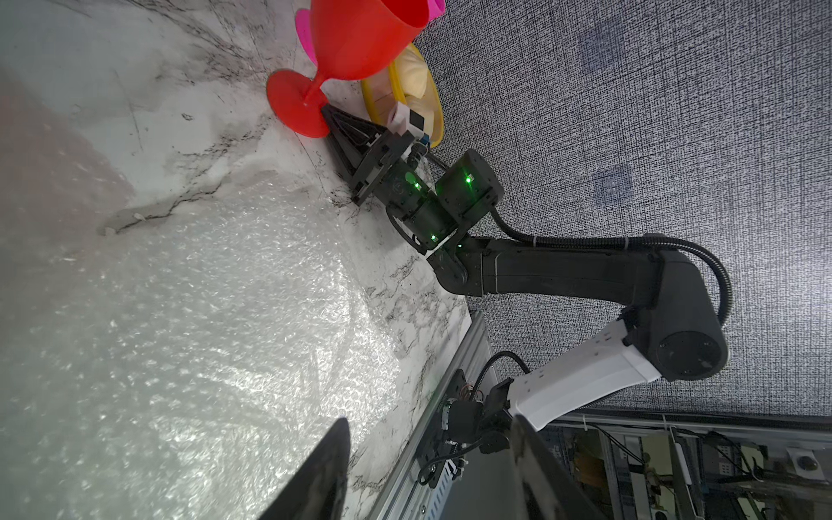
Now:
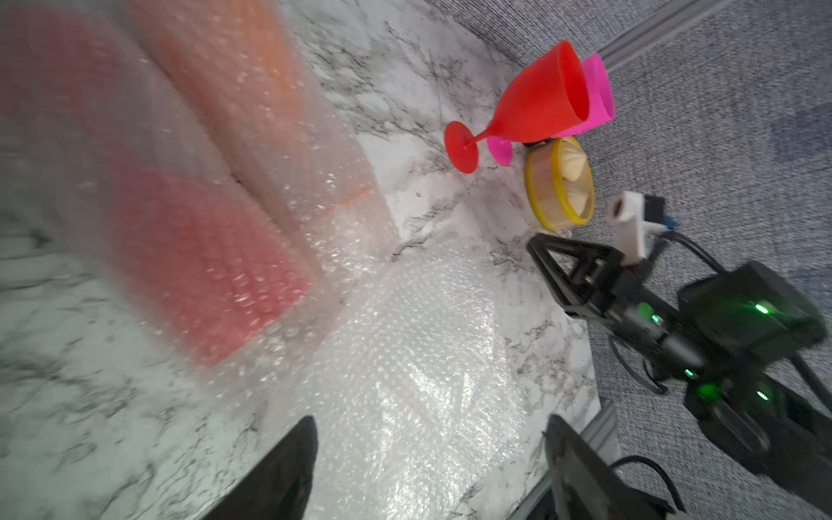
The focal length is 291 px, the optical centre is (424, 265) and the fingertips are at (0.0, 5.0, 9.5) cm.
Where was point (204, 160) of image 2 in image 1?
out of view
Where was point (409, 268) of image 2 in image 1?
[186, 234]
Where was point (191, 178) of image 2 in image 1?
out of view
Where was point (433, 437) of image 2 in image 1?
[285, 437]
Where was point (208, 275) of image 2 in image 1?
out of view
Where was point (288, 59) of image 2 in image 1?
out of view
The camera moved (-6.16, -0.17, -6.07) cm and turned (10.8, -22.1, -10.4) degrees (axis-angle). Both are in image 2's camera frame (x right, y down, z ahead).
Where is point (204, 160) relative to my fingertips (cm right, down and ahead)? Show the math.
In image 1: out of view, so can't triangulate
Estimated depth ≈ 15.9 cm
Right of the camera ≈ -12.1 cm
Down from the camera ≈ -5.4 cm
Offset = (right, down, depth) - fingertips = (-12.1, -5.4, 15.9) - (0.0, 5.0, 9.5) = (-12.1, -10.4, 6.4) cm
Would the fingertips close on that exact spot? no
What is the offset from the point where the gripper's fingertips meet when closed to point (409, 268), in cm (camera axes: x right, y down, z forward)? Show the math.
In image 1: (186, 234)
Lens distortion: small
Corrected for the turn = (186, 234) rotated by (-10.8, 22.1, 10.4) degrees = (338, 265)
Disparity in x = 338 - 409 = -71 px
Pixels from centre = 338 - 424 = -86 px
Depth = (focal length * move right - pixels from centre * move ahead) / disparity = (291 * (-6.16) - (-86) * (-6.07)) / (-71) = (-1792.56 - 522.02) / (-71) = -2314.58 / (-71) = 32.6 cm
Right of the camera = (x - centre x) * depth / focal length = (409 - 424) * 32.6 / 291 = -1.7 cm
Down from the camera = (y - centre y) * depth / focal length = (268 - 265) * 32.6 / 291 = 0.3 cm
Offset = (right, down, depth) - fingertips = (-1.7, 0.3, 32.6) - (0.0, 5.0, 9.5) = (-1.7, -4.7, 23.1) cm
Would the fingertips close on that exact spot? no
